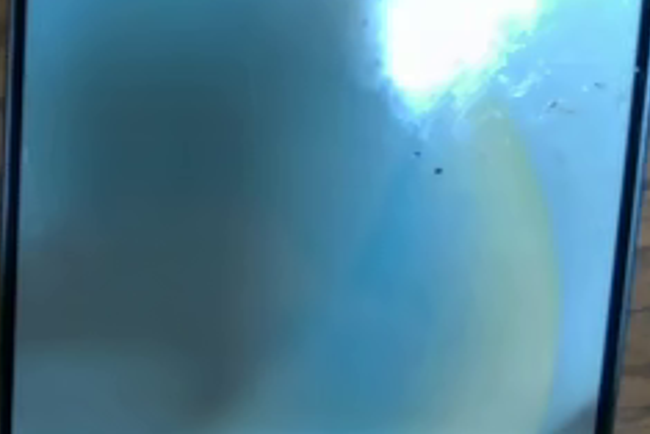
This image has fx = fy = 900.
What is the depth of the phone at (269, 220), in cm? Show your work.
Real size ≈ 7.6 cm
Endpoints: (7, 212), (634, 232)
Size in pixels = sqrt((634 - 7)^2 + (232 - 212)^2) = 627 px
Distance from the camera = focal length * real size / size in pixels = 900 * 7.6 / 627 = 10.9 cm
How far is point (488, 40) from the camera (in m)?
0.10
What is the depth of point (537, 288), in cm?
10.9
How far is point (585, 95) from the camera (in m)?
0.11
